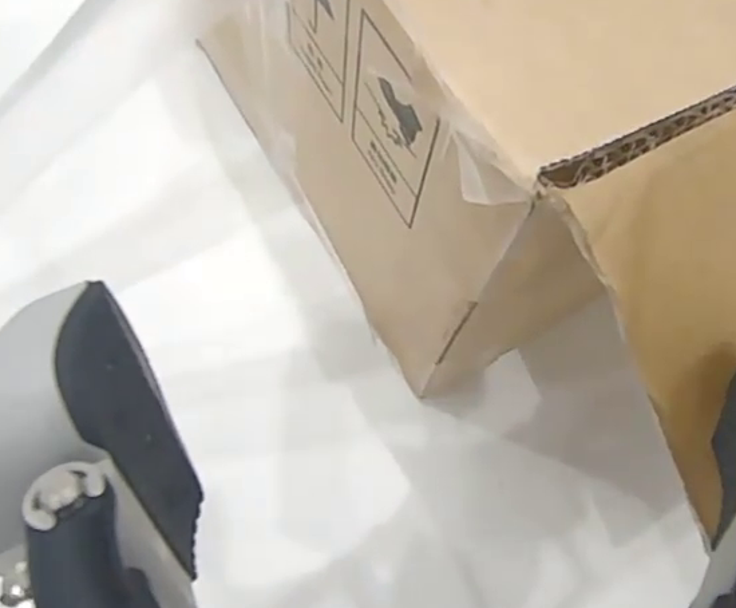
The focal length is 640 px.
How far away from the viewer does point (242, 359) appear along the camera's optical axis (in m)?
0.268

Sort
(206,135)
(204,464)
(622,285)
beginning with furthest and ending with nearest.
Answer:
(206,135)
(204,464)
(622,285)

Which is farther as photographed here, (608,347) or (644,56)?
(608,347)

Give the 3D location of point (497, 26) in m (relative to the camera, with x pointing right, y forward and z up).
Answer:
(0.027, 0.131, 0.058)

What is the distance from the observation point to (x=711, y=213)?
123mm

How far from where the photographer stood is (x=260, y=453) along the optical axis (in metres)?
0.254

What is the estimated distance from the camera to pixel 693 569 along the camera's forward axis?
0.245 metres

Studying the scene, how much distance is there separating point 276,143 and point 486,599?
19.9 cm

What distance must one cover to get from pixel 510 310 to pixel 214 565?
144 millimetres

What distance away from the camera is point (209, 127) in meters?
0.309

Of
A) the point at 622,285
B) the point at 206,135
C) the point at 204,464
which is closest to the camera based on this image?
the point at 622,285

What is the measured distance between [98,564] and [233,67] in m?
0.238

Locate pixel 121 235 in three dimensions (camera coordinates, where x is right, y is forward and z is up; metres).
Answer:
(-0.107, 0.286, 0.030)

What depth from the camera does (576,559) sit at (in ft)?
0.803

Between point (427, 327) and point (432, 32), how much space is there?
0.323 feet

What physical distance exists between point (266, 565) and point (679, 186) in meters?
0.195

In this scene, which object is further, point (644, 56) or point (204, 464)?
point (204, 464)

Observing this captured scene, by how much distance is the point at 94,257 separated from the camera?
11.07 inches

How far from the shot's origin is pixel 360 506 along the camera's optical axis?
248 mm

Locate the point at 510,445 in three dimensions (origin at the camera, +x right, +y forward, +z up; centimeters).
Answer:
(5.9, 26.0, -5.9)

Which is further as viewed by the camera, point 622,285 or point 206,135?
point 206,135

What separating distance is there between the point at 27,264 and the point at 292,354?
11.8 cm

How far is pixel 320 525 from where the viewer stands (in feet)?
0.804
